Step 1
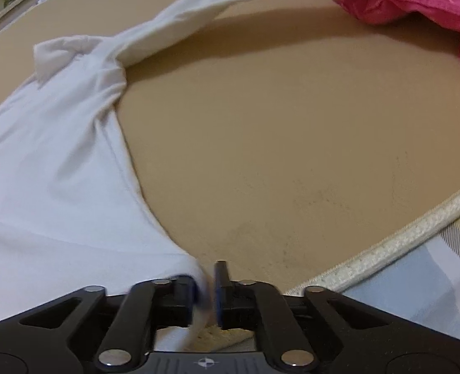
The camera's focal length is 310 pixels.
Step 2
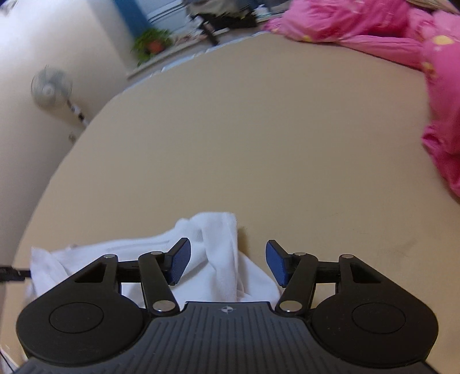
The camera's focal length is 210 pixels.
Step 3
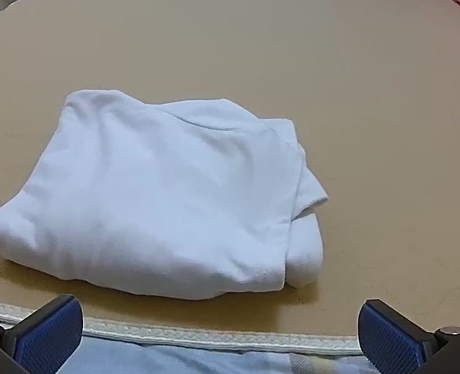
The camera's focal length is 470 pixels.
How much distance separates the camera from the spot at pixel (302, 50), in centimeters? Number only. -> 82.3
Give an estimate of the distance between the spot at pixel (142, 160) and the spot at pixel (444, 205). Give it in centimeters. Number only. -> 33.5
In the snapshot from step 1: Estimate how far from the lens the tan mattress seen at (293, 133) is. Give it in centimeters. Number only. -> 25.2
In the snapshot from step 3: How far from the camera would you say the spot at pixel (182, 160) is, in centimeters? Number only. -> 48.4
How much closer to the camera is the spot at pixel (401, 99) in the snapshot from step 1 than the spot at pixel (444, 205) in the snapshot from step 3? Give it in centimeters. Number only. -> 25.0
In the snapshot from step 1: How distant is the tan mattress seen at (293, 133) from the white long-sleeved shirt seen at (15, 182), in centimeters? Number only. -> 30.3
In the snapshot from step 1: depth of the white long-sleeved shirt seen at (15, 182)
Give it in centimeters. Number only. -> 29.5
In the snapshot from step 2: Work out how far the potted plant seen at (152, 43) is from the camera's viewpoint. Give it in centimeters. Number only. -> 170.0
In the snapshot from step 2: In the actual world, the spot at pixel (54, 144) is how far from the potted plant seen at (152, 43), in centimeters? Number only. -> 138.7
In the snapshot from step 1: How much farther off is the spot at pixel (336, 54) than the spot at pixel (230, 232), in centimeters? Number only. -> 8.4
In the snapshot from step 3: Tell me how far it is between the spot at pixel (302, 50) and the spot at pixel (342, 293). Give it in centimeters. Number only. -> 54.5
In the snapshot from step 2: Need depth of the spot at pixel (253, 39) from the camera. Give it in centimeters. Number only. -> 98.7
